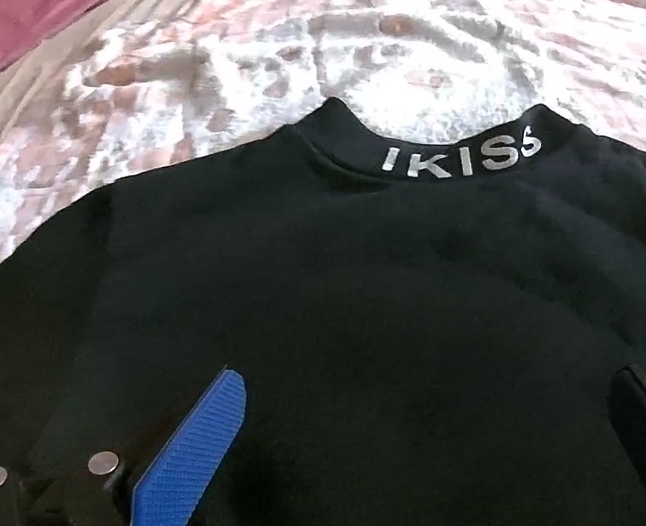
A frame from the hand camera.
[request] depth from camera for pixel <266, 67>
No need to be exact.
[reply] Approx. 13 in
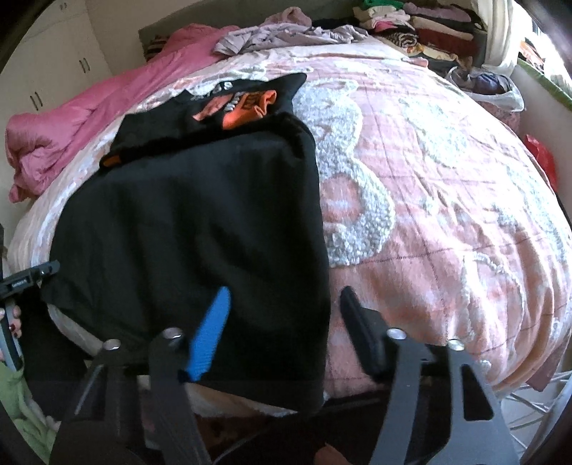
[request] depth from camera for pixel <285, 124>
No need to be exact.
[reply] Approx. 8 in
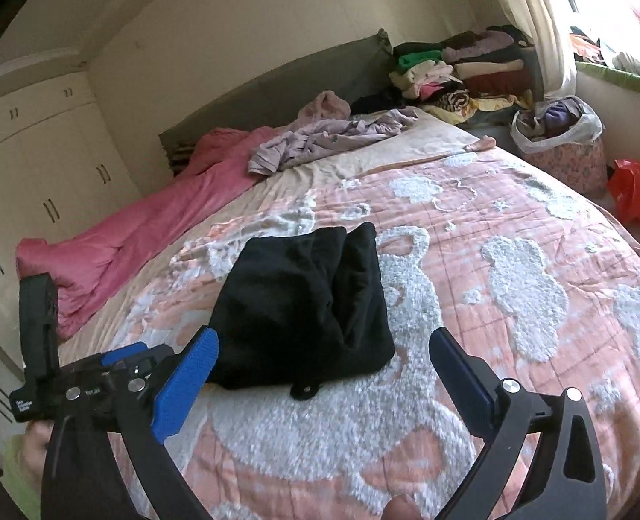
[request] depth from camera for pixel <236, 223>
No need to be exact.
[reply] Approx. 27 in
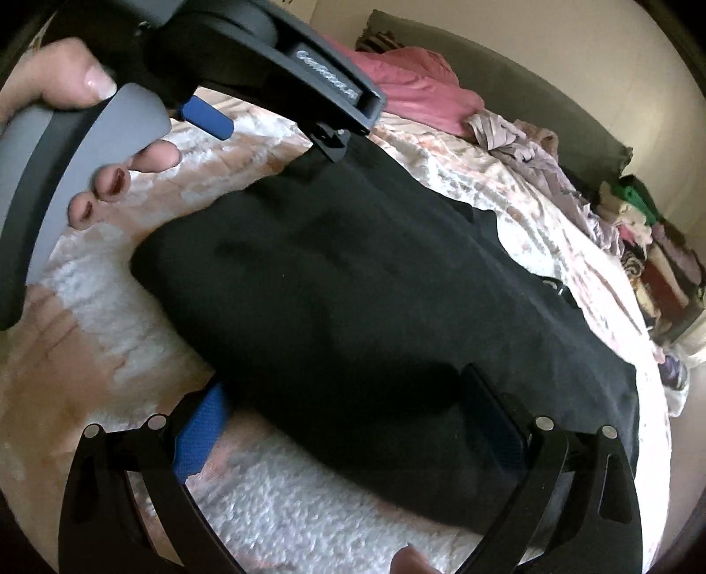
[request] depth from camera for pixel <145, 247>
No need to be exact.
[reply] Approx. 4 in
